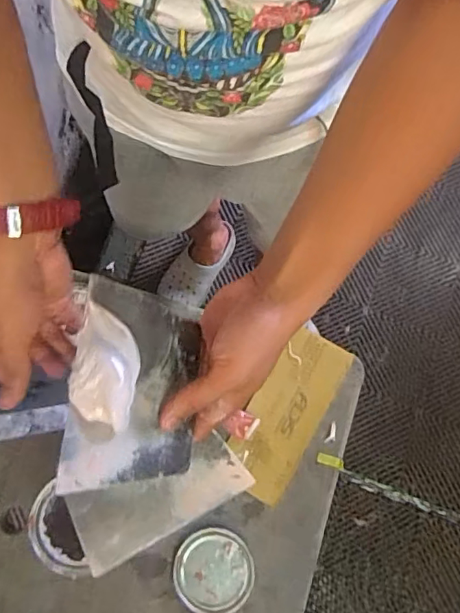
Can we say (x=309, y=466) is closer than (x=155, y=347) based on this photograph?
No

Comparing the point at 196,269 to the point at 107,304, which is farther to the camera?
the point at 196,269

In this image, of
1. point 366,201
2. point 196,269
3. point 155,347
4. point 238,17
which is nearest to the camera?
point 238,17

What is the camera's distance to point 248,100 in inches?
15.97

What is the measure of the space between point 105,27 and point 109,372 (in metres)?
0.24

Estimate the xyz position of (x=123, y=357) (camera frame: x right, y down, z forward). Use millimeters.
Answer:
(-74, 35, 362)

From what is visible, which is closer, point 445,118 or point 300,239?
point 445,118

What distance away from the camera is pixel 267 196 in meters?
0.65

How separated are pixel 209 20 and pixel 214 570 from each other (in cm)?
62.4

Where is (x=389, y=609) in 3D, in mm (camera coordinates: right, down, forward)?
(373, 710, 1278)

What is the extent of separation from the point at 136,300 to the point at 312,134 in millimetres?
295

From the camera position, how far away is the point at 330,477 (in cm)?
71.4

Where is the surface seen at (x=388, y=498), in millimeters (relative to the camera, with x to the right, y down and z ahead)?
(387, 472, 1326)

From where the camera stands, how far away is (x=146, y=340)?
0.40 metres

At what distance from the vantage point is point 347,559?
4.298 ft

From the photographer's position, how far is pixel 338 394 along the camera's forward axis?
72.7 centimetres

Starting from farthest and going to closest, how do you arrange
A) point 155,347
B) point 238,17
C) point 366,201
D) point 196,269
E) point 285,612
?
point 196,269, point 285,612, point 155,347, point 366,201, point 238,17

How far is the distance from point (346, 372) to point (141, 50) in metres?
0.51

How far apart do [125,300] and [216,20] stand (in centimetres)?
19.9

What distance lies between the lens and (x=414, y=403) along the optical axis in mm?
1388

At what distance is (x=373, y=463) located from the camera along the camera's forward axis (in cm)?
135.3

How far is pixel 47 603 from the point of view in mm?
665

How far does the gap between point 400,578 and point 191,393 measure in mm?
1172
